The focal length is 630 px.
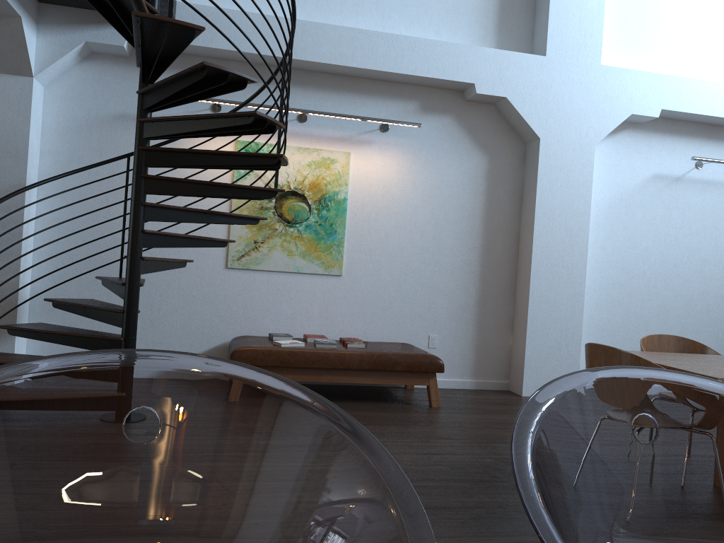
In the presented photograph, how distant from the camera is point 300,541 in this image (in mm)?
613

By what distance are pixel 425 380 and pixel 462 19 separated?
3612 millimetres

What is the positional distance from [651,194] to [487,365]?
2.60 meters

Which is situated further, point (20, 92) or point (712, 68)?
point (712, 68)

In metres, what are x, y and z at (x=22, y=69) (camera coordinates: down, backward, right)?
(-1.67, -5.17, -2.80)

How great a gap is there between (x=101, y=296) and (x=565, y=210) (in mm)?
4482

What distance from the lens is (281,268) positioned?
5959mm

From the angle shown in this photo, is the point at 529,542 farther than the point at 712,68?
No

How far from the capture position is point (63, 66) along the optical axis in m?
5.45

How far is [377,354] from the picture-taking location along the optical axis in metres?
5.26

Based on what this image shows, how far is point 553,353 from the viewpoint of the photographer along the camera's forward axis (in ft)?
20.4

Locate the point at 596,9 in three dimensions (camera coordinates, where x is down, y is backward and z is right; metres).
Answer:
(-2.62, -6.26, 2.34)

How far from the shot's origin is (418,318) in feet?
20.5

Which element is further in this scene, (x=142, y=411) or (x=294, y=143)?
(x=294, y=143)

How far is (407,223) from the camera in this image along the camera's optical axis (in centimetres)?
622

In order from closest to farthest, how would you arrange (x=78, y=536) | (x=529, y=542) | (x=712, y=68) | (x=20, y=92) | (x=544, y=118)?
(x=78, y=536)
(x=529, y=542)
(x=20, y=92)
(x=544, y=118)
(x=712, y=68)

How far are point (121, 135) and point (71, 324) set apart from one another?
5.78ft

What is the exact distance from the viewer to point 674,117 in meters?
6.72

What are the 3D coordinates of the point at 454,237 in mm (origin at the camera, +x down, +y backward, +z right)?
(-338, -6317, 937)

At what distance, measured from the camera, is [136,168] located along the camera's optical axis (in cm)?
425

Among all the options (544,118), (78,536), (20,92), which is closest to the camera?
(78,536)

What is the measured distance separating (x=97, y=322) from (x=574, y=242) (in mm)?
4604

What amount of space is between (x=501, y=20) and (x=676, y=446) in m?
6.29
